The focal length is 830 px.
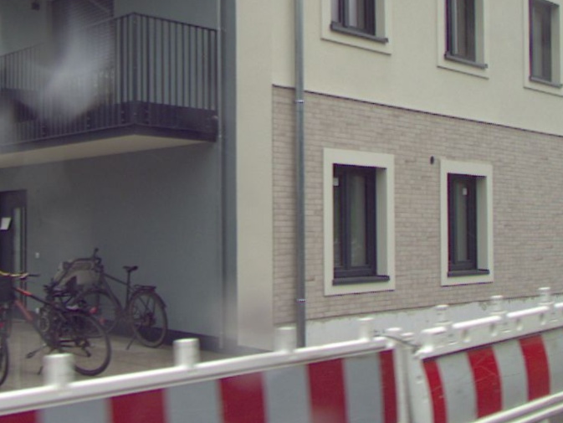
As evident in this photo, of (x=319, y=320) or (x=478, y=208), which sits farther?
(x=478, y=208)

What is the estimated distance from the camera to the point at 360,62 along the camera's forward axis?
10.3m

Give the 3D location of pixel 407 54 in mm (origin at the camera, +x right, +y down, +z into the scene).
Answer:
(1586, -1934, 11063)

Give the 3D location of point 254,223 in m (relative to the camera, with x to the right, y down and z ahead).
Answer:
(-0.31, 0.13, 9.28)

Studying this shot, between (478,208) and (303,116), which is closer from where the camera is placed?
(303,116)

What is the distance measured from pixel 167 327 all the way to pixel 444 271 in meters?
3.82

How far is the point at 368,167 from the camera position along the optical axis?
34.9 ft

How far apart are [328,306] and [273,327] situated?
0.87 meters

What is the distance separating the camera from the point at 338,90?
996 cm

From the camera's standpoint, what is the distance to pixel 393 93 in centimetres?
1081

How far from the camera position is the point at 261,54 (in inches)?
365

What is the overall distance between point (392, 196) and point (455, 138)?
1696 millimetres

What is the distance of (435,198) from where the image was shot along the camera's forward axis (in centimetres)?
1150

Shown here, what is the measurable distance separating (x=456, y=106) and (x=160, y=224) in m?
4.37

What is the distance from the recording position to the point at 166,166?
35.6 feet

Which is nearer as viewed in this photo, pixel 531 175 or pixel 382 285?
pixel 382 285

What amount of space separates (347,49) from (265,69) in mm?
1358

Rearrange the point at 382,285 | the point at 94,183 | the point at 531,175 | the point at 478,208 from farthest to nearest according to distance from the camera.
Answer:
1. the point at 531,175
2. the point at 478,208
3. the point at 94,183
4. the point at 382,285

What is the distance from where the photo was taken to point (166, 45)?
428 inches

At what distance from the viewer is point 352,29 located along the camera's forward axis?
33.4ft

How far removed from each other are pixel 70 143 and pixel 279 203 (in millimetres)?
3042

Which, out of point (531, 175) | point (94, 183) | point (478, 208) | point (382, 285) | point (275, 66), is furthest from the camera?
point (531, 175)

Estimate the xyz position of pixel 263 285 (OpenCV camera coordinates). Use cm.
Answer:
(-21, 78, 918)
